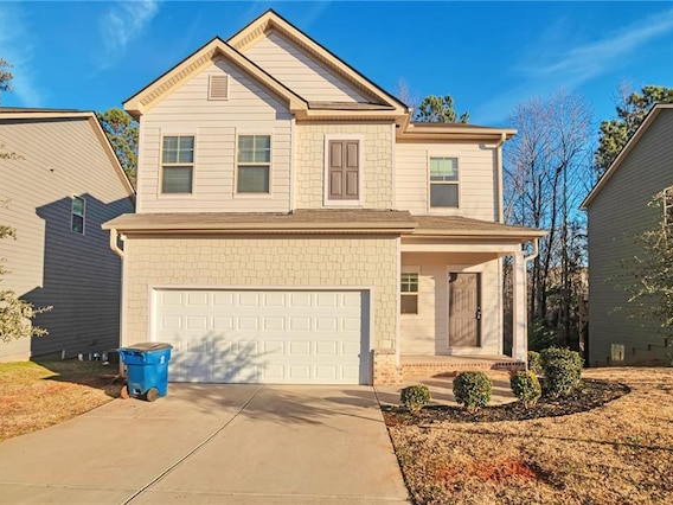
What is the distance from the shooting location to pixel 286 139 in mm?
10912

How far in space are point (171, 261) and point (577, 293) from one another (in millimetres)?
19591

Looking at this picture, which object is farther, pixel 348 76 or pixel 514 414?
pixel 348 76

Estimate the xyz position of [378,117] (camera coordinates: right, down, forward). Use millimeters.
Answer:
(996, -3179, 11174)

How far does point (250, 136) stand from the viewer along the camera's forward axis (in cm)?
1098

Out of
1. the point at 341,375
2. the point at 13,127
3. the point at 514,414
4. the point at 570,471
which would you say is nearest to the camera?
the point at 570,471

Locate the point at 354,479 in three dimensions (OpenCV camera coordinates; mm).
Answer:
(193, 2377, 4956)

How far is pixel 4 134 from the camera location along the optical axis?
12545 mm

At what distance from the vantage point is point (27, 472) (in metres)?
5.13

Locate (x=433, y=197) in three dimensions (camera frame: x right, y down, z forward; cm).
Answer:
(257, -147, 1258)

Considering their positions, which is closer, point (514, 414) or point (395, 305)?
point (514, 414)

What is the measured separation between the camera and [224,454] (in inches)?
225

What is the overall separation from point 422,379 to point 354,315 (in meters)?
2.08

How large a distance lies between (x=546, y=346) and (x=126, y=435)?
1831cm

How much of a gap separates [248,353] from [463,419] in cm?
483

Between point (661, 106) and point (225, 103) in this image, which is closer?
point (225, 103)

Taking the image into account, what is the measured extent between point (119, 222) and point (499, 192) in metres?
9.33

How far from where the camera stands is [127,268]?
406 inches

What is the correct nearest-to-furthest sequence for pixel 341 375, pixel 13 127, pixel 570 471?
pixel 570 471, pixel 341 375, pixel 13 127

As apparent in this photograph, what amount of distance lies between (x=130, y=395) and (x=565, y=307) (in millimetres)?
19420

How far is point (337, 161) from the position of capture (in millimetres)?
11195

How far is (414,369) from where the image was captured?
10663mm

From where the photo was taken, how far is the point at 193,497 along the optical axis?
453 cm
